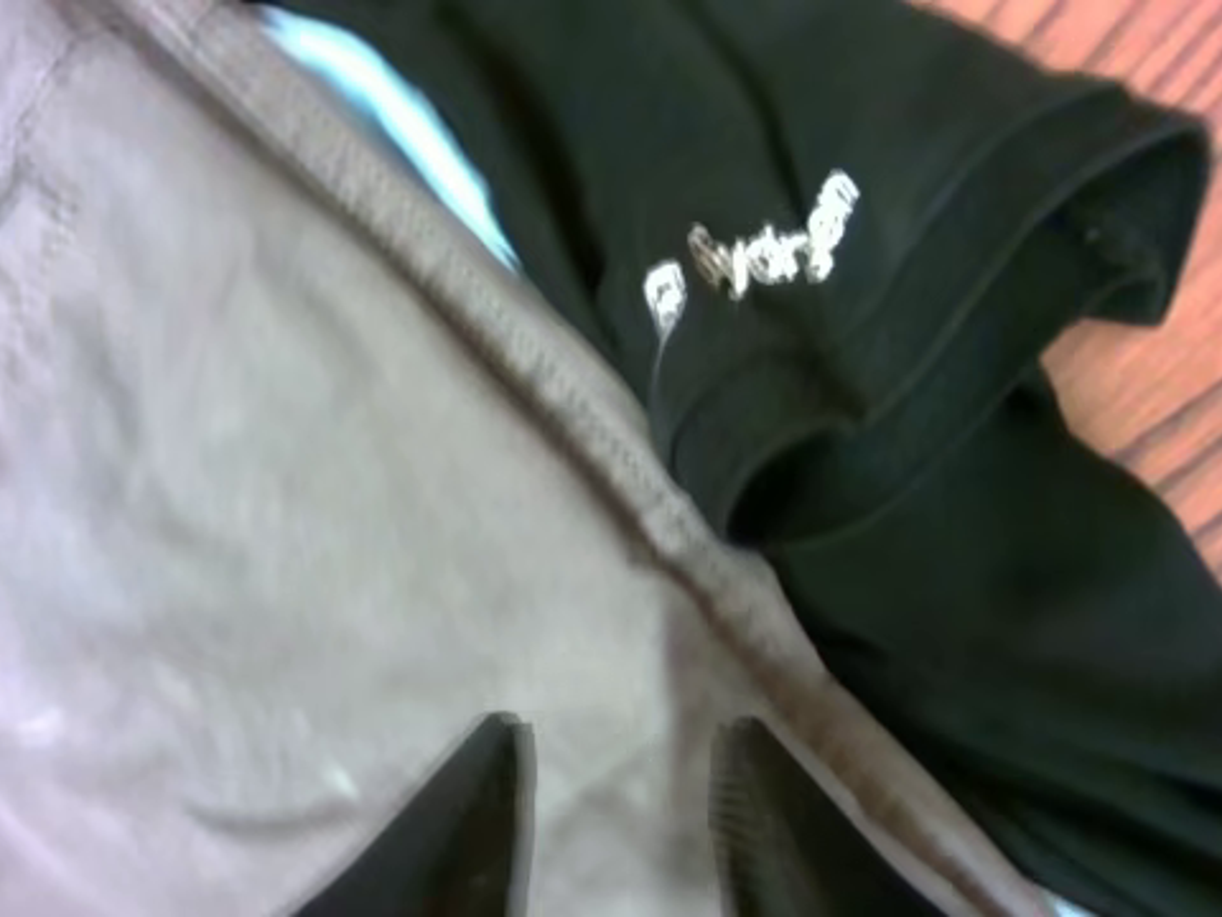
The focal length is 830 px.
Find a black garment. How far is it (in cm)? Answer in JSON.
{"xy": [1024, 625], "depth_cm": 14.7}
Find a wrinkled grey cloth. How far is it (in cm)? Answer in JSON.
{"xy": [250, 513], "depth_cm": 16.4}
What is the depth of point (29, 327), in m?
0.17
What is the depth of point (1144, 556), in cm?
14.3
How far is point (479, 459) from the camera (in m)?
0.16
